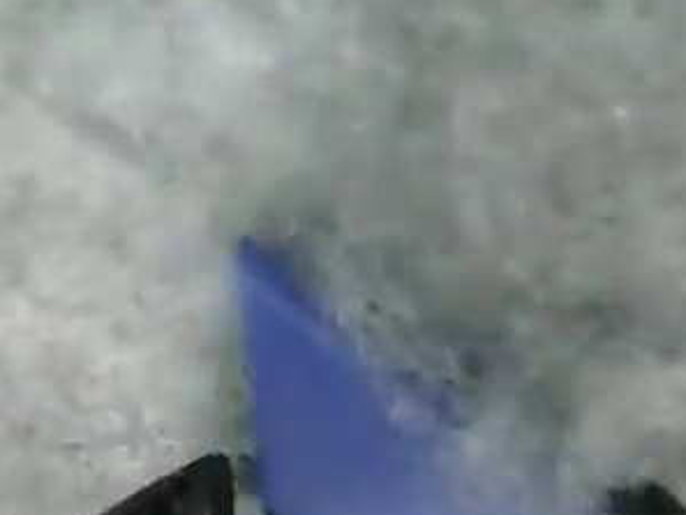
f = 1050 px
Guess how far the dark blue triangle @ <363, 502> is from the lens.
[A] 13.2 cm
[B] 26.1 cm
[C] 6.7 cm
A
what is distance between the dark blue triangle @ <363, 502> and the surface at <363, 259>
[A] 3.4 cm
[B] 7.3 cm
A
How far is it from the surface at <148, 86> over to the surface at <580, 178>?
[A] 8.7 cm
[B] 16.0 cm
[C] 2.5 cm
[D] 4.7 cm
D
Distance of the surface at <167, 359> relative to the surface at <629, 8>?
[A] 3.1 cm
[B] 6.4 cm
B
How far apart are the surface at <483, 125> and the surface at <629, 315> in real space, point to point?
[A] 1.3 cm
[B] 0.6 cm
[C] 2.9 cm
C
The surface at <483, 125> — depth?
[A] 22.7 cm
[B] 5.5 cm
[C] 45.8 cm
[D] 11.2 cm
D
